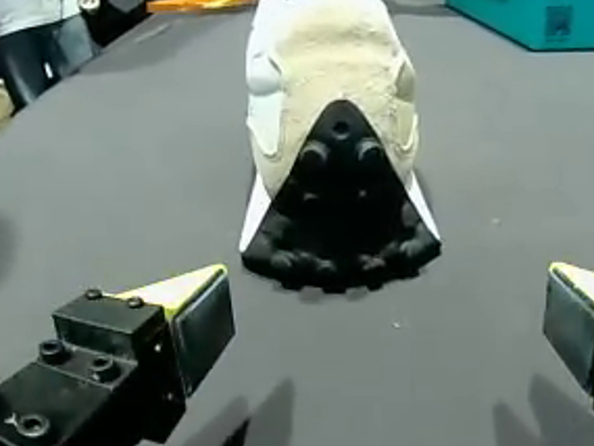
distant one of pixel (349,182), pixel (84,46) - pixel (84,46)
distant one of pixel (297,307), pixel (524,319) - pixel (297,307)
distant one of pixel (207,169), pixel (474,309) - pixel (207,169)
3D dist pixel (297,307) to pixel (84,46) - 58.9 in
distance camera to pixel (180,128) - 13.9 in
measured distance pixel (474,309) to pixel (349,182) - 3.0 in
